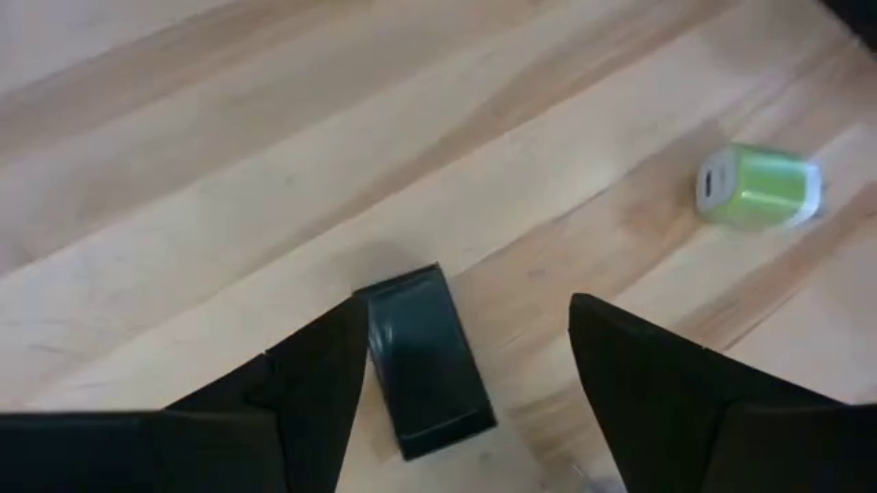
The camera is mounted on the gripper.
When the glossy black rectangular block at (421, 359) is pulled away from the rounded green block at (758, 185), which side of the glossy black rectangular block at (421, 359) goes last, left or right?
Right.
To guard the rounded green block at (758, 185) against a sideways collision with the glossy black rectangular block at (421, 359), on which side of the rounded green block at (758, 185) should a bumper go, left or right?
Left.
